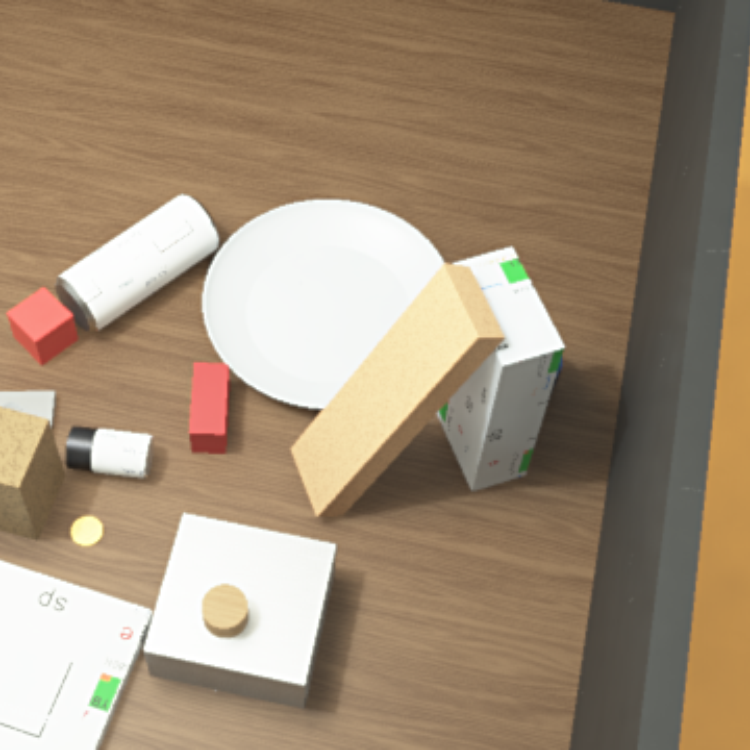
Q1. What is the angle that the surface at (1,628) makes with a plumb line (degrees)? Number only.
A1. 90

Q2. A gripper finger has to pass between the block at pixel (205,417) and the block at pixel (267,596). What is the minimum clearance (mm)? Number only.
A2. 75

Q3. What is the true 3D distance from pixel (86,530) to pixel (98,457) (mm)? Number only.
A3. 55

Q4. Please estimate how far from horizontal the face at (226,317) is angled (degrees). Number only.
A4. 27

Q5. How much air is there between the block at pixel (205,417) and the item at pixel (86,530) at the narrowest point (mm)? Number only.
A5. 89

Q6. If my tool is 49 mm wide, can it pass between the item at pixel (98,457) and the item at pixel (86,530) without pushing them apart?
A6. No

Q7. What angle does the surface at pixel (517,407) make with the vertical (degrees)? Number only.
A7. 0

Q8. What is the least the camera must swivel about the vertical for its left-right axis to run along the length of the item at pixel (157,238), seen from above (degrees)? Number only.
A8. 43

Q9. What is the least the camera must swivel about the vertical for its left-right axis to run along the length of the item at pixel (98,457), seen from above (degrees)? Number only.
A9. 6

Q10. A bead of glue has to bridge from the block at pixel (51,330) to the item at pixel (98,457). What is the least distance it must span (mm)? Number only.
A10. 74

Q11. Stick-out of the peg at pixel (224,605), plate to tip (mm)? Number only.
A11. 20

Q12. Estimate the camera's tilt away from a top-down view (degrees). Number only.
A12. 32

